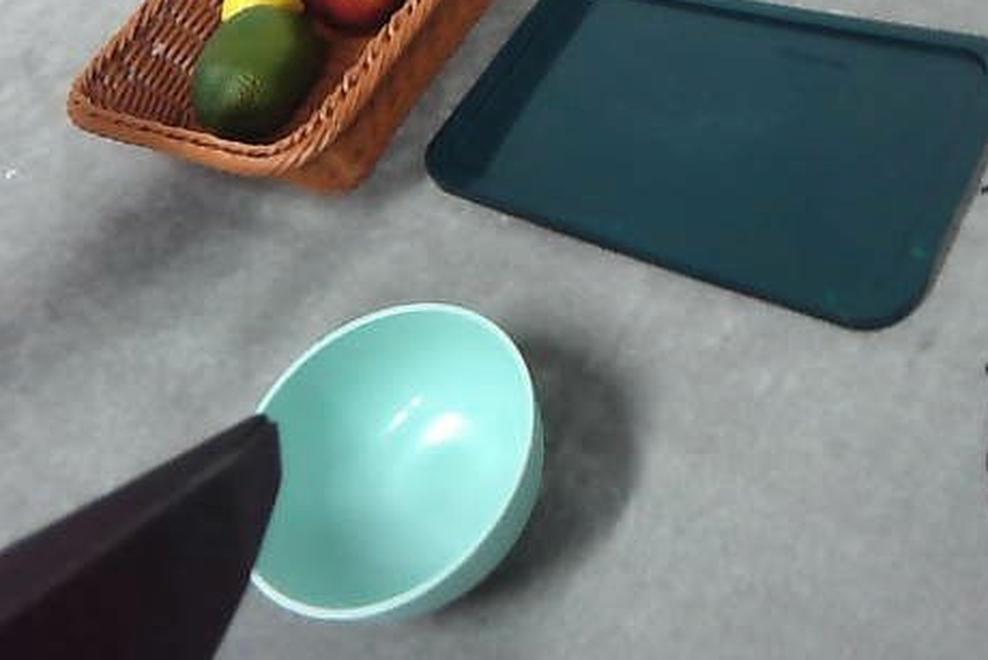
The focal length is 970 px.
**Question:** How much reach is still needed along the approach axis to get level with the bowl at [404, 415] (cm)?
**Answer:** Roughly 24.5 centimeters.

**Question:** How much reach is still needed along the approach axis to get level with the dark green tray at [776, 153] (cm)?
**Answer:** Roughly 32.6 centimeters.

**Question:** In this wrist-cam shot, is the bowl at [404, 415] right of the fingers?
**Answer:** No.

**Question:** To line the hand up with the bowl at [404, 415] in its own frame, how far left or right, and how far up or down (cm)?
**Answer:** Aligning the claw with the bowl at [404, 415] in gripper coordinates takes 9.7 centimeters to the left and 15.6 centimeters down.

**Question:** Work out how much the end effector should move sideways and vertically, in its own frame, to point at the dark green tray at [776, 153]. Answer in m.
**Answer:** Go 0.067 meters to the right and 0.067 meters down.

